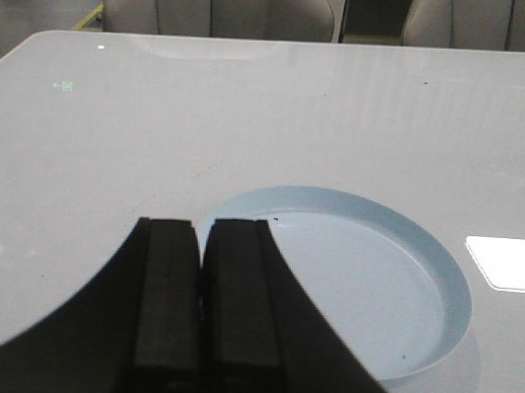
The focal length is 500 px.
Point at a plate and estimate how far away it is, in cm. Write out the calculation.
Position in the image: (363, 279)
Endpoints: (255, 190), (455, 347)
Span in the image = sqrt((455 - 255)^2 + (347 - 190)^2) = 254 px
True span ≈ 19.0 cm
Distance from the camera = focal length * true span / span in the image = 500 * 19.0 / 254 = 37.4 cm
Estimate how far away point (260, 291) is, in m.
0.088
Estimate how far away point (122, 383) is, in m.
0.066
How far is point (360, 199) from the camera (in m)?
0.415
